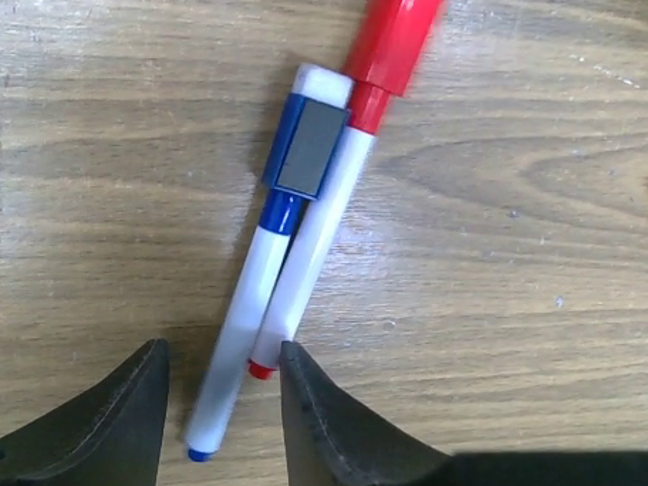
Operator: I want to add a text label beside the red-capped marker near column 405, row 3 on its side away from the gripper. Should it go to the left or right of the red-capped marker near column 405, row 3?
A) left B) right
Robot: B) right
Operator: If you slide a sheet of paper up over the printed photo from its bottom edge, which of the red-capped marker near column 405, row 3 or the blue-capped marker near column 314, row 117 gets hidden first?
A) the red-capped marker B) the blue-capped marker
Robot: B) the blue-capped marker
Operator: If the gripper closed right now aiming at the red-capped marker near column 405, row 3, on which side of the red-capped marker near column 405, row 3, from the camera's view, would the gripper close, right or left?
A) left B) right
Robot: A) left
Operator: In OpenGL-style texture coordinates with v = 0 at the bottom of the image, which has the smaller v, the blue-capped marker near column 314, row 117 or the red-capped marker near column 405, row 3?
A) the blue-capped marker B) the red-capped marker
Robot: A) the blue-capped marker
